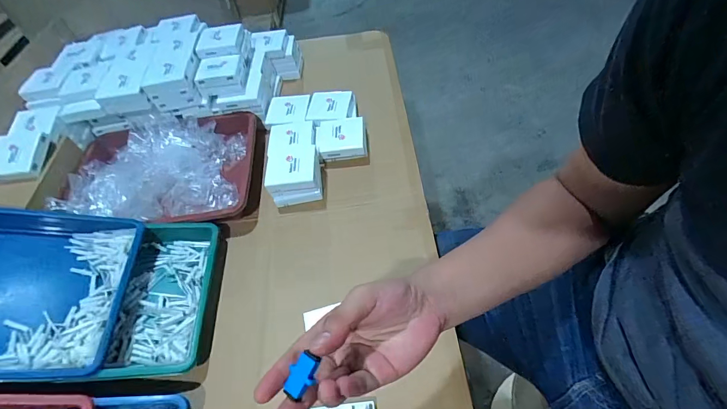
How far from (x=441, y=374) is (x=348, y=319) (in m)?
0.253

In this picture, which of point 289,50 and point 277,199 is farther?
point 289,50

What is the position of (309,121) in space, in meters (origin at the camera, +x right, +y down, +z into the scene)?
(-0.109, -0.165, 0.738)

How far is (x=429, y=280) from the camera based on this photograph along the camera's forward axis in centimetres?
35.1

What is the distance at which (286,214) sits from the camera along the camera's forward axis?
2.147ft

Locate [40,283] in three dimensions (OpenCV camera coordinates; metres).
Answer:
(-0.459, 0.113, 0.525)

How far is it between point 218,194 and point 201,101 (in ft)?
0.665

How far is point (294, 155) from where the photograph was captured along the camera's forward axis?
0.652 metres

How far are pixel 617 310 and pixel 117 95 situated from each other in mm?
825

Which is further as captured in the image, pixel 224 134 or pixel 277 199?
pixel 224 134

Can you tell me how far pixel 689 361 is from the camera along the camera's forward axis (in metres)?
0.276

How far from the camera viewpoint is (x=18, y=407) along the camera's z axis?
16.56 inches

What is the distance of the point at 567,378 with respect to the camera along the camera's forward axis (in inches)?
16.32

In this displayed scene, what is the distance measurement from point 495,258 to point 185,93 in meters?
0.645

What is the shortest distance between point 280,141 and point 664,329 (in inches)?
24.17

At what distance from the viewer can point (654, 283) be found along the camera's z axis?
11.87 inches

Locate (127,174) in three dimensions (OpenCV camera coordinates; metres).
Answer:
(-0.423, -0.054, 0.663)

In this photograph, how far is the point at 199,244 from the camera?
2.052 feet

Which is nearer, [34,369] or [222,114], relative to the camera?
[34,369]

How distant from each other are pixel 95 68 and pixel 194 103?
0.211m

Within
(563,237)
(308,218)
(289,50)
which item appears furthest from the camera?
(289,50)

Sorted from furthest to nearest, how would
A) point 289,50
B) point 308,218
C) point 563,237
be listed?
point 289,50 > point 308,218 > point 563,237

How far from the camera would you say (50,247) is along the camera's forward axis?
0.557 metres
